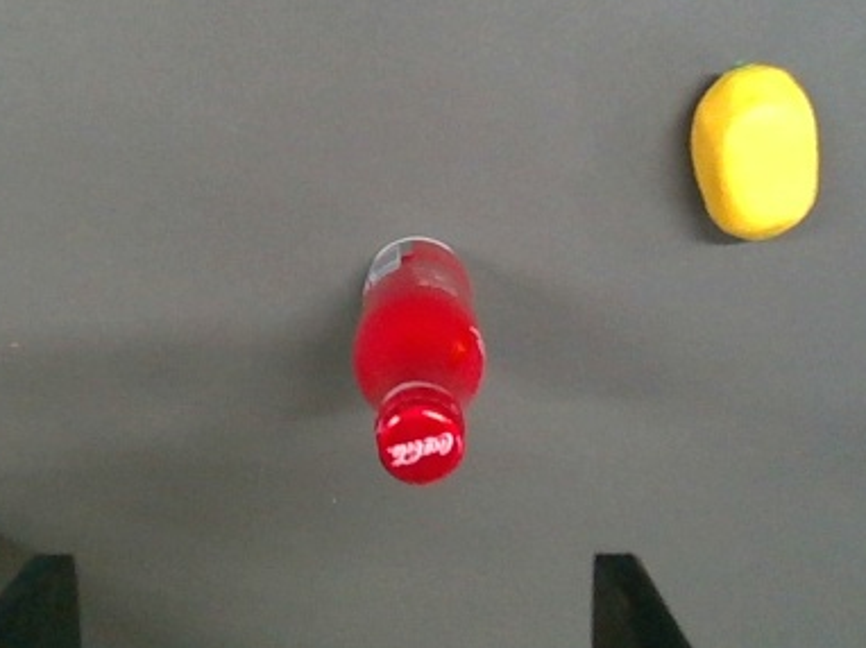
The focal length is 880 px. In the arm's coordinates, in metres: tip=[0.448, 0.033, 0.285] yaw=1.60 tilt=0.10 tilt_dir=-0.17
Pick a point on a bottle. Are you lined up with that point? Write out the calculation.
Bottle: pixel (418, 343)
Where the gripper would land: (375, 244)
Offset right in the picture ~ 0.019 m
Offset up in the picture ~ -0.012 m
Picture right, in the arm's axes = (cos(yaw), sin(yaw)) = (cos(1.60), sin(1.60)) = (-0.029, 1.000)
Picture up, in the arm's axes = (-sin(yaw), cos(yaw)) = (-1.000, -0.029)
Move = offset right * picture right + offset up * picture up = 0.019 * (-0.029, 1.000) + (-0.012) * (-1.000, -0.029) = (0.011, 0.019) m
Target = tip + move = (0.448, 0.033) + (0.011, 0.019) = (0.459, 0.052) m
Distance to move = sqrt(0.011**2 + 0.019**2) = 0.022 m
Lined up (within 0.02 m)? 0.022 >= 0.02, so no
